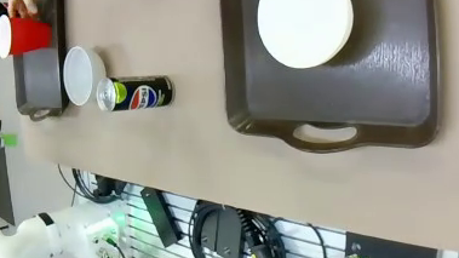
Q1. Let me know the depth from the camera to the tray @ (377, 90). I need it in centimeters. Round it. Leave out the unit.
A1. 47

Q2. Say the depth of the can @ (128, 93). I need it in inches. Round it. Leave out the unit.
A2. 25

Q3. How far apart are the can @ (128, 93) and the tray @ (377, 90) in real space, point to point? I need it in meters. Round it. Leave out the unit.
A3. 0.35

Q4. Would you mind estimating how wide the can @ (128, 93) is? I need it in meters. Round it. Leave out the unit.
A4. 0.05

